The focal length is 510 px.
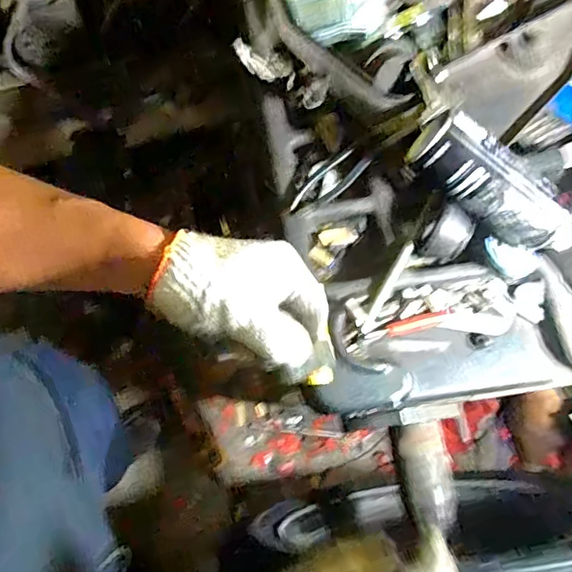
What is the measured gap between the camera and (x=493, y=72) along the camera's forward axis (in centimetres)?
60.8

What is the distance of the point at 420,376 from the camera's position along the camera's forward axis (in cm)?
56.8

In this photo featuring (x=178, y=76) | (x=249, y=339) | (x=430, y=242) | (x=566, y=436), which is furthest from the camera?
(x=566, y=436)

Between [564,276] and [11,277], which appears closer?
[11,277]

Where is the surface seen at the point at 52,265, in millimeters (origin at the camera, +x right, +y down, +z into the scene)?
(-154, -14, 325)

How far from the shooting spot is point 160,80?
1082mm

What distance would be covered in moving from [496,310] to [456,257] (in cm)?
7.3

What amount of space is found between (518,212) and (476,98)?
0.156 metres

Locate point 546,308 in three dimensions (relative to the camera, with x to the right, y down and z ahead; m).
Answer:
(0.279, 0.024, 0.579)

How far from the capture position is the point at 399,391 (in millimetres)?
538

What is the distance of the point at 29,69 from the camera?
93.7 cm

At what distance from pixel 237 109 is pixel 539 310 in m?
0.804

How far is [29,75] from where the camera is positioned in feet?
3.115

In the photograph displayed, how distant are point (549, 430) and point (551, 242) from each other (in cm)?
84.8

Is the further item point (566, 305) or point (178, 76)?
point (178, 76)

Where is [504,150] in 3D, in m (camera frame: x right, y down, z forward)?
(0.217, -0.136, 0.527)

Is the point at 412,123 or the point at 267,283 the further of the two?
the point at 412,123

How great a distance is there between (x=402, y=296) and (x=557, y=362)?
17.5 cm

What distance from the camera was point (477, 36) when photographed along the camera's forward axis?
66.9cm

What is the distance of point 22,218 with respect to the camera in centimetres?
31.8

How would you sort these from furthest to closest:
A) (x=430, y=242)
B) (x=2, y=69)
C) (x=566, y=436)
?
1. (x=566, y=436)
2. (x=2, y=69)
3. (x=430, y=242)

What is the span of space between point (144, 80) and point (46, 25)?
0.801 ft

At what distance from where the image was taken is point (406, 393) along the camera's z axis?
54.4 centimetres
